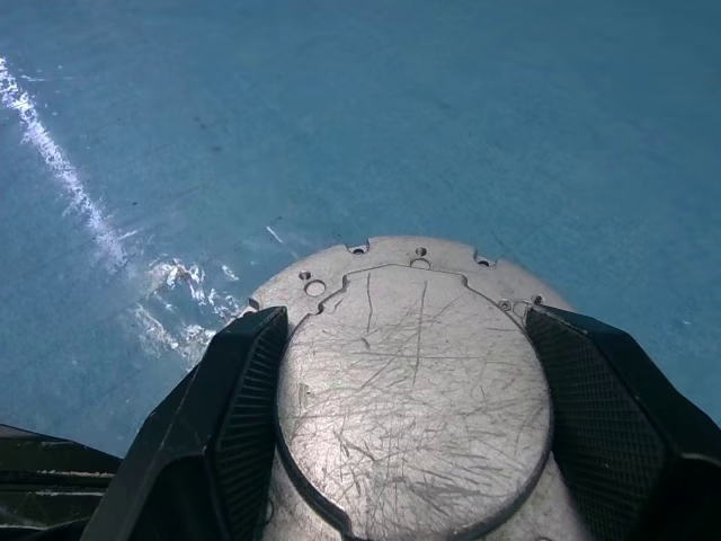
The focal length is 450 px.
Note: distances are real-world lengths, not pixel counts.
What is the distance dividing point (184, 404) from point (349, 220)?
0.385 ft

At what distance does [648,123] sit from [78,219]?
0.829ft

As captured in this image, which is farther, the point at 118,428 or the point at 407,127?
the point at 407,127

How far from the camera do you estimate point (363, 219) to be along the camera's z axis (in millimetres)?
176

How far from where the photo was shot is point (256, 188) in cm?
18.7

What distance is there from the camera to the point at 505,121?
209 mm

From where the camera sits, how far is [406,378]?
89mm

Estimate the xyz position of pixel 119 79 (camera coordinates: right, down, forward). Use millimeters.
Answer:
(-129, -105, 239)

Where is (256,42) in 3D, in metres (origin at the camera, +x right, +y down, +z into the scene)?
(-0.058, -0.133, 0.256)

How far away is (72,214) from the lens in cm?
17.9

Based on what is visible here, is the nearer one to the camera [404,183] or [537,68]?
[404,183]

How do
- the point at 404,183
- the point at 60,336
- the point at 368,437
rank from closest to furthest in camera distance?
the point at 368,437, the point at 60,336, the point at 404,183

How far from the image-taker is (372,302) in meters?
0.103

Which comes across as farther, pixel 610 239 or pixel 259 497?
pixel 610 239

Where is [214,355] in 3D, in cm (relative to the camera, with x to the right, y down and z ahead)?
(-2.5, 1.5, 7.9)

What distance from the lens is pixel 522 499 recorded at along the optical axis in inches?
3.01

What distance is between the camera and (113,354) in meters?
0.141

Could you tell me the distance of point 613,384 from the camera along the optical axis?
70 millimetres

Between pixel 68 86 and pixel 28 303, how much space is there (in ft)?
0.475

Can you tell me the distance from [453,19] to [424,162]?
0.128 m

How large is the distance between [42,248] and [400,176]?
144 mm

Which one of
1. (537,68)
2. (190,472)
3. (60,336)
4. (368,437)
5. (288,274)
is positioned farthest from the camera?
(537,68)

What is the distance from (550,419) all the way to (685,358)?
8.5 cm
